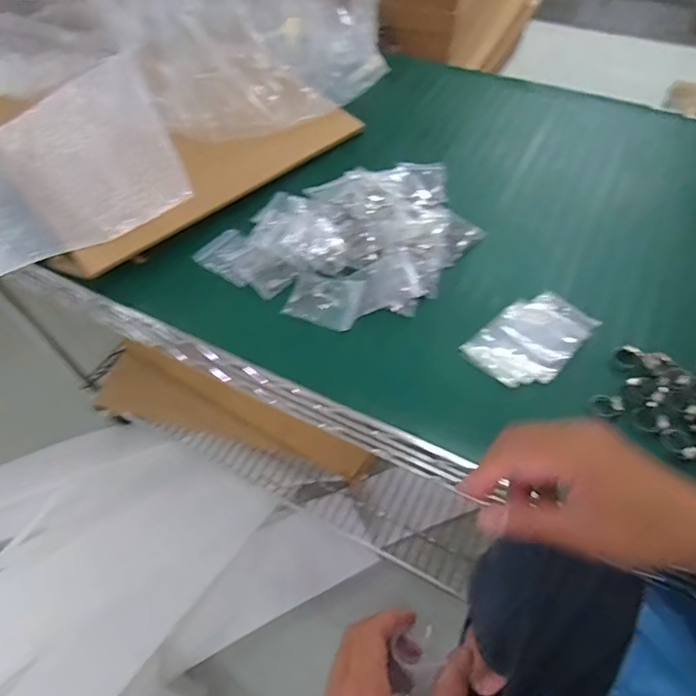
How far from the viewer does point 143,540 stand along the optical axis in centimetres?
103.1

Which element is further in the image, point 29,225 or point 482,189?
point 482,189

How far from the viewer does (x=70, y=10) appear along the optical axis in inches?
27.40

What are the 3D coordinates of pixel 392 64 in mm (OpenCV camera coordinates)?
(68, -433, 757)

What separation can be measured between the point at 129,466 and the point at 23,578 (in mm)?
260

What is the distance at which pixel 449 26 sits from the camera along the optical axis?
114.6cm

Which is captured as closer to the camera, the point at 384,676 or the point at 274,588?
the point at 384,676

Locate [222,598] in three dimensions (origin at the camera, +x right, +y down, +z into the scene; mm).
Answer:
(-242, 483, 954)

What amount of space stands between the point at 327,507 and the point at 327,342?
468 millimetres

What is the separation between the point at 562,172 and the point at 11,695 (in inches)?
48.66

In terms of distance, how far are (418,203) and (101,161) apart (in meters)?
0.36

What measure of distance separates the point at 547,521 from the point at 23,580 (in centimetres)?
101.3

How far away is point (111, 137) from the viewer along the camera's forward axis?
0.55m

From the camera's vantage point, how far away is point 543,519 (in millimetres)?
296

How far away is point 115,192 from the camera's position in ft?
1.80

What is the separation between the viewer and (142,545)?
1.03 meters

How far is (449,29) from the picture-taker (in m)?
1.15

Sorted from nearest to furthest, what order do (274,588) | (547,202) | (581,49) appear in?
(547,202) → (274,588) → (581,49)

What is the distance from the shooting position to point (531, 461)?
306mm

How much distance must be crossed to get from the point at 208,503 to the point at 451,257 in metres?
0.82

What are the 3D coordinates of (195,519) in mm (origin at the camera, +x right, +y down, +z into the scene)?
(-330, 373, 1075)

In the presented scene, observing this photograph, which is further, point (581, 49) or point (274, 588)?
point (581, 49)

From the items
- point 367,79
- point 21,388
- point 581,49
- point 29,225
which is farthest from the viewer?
point 21,388
